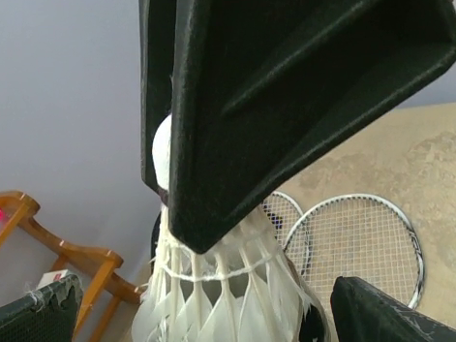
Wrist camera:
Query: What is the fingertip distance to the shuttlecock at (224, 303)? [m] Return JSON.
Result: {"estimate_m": 0.030}
